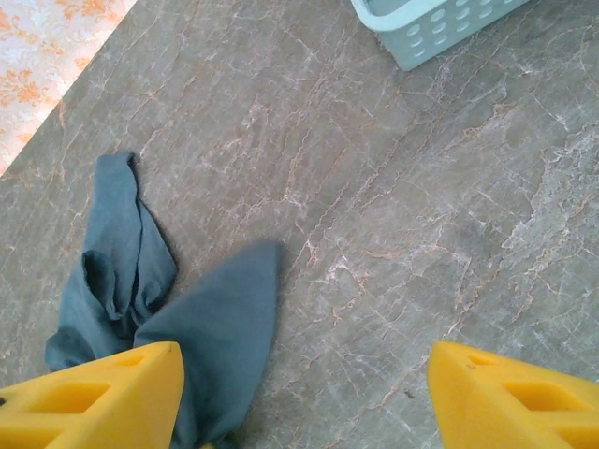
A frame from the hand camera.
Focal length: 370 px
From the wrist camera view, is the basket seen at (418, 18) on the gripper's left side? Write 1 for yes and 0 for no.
0

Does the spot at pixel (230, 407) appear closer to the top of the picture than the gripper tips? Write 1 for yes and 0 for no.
0.

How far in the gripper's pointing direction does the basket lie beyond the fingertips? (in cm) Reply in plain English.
14.6 cm ahead.

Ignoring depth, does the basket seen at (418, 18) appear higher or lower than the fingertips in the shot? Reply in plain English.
In the shot, the basket seen at (418, 18) appears higher than the fingertips.

